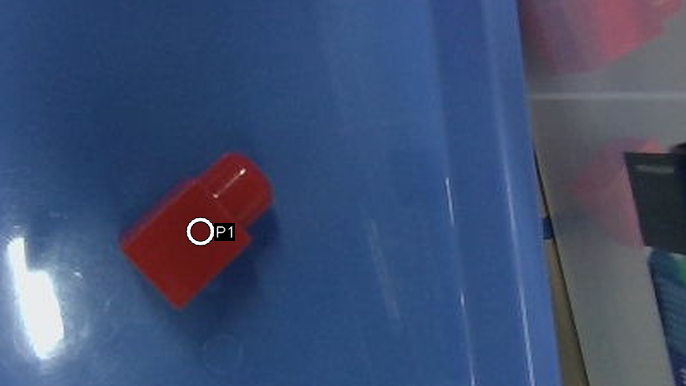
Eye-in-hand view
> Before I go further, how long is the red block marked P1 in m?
Looks like 0.058 meters.
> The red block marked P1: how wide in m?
Just about 0.032 meters.
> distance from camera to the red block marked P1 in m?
Depth: 0.281 meters.
